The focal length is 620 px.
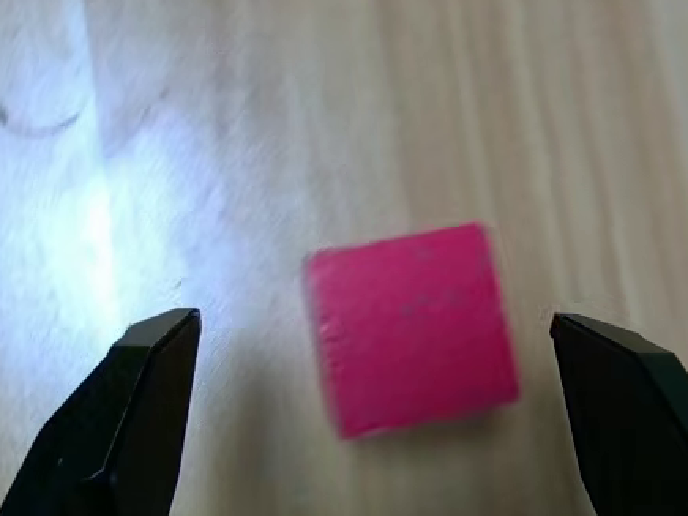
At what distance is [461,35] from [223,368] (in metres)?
0.114

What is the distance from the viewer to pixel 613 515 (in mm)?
103

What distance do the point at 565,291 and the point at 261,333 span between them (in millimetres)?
80

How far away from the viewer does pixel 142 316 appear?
0.157 metres

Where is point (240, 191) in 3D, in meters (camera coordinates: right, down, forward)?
(-0.028, -0.017, 0.167)

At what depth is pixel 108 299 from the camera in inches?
6.20

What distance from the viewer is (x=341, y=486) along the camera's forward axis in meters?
0.151

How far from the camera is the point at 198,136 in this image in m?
0.169

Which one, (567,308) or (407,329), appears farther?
(567,308)

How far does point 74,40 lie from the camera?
0.562 feet

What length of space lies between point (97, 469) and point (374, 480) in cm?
9.1

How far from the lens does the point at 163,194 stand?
0.165 m

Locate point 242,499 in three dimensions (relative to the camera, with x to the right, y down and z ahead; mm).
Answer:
(-25, 59, 148)

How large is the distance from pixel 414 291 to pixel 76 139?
0.103 m

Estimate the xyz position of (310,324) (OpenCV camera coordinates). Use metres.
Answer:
(-0.009, 0.017, 0.160)

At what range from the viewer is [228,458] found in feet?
0.493

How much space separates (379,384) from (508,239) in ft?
0.221

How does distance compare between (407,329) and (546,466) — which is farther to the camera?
(546,466)

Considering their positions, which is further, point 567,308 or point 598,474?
point 567,308

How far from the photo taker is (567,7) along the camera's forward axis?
0.606ft

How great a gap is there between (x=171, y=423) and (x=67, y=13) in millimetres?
127
